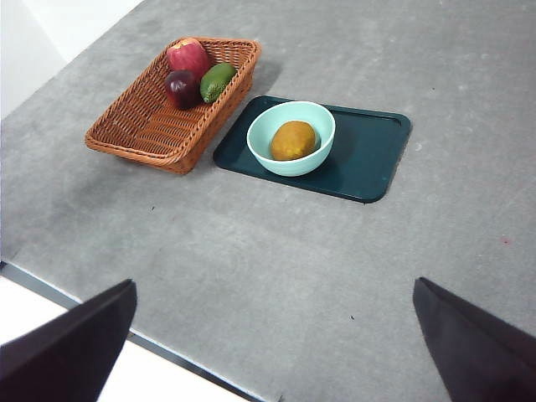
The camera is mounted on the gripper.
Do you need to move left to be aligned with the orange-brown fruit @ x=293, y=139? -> nope
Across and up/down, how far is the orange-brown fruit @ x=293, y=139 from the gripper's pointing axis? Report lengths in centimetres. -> 2.5 centimetres to the right / 3.6 centimetres down
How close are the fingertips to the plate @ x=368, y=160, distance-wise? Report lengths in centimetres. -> 42.6 centimetres
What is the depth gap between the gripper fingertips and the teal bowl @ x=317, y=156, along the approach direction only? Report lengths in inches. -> 14.3 inches
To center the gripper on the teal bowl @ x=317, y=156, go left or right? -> right
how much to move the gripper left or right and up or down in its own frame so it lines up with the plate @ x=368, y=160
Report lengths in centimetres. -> 13.0 centimetres to the right / 6.5 centimetres down
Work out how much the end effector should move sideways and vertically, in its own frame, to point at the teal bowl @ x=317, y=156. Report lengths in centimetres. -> 5.5 centimetres to the right / 5.0 centimetres down
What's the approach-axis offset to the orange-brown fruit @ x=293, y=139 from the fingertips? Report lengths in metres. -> 0.402 metres
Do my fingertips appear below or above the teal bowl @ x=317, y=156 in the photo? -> below
